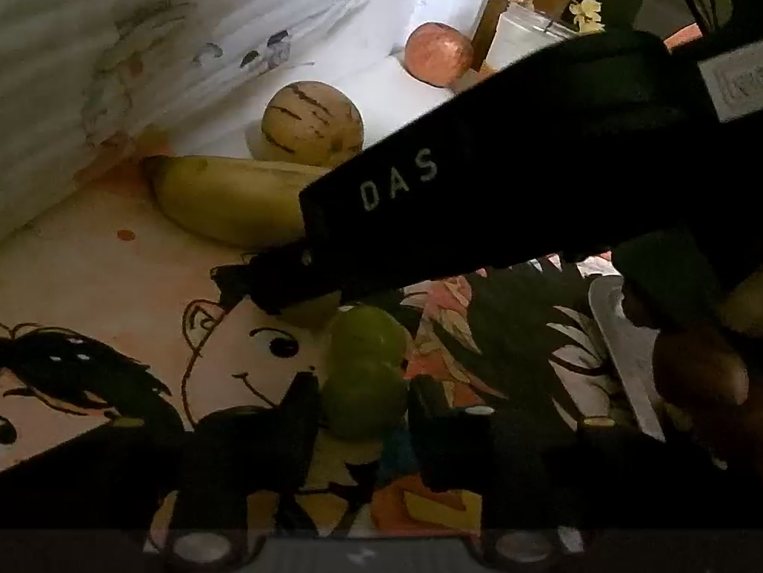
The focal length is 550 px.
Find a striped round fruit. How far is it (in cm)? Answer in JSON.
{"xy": [310, 123], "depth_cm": 25.0}
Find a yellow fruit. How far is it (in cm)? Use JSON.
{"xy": [244, 204], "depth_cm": 20.7}
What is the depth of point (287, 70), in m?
0.334
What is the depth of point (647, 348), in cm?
25.3
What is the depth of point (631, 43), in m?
0.083
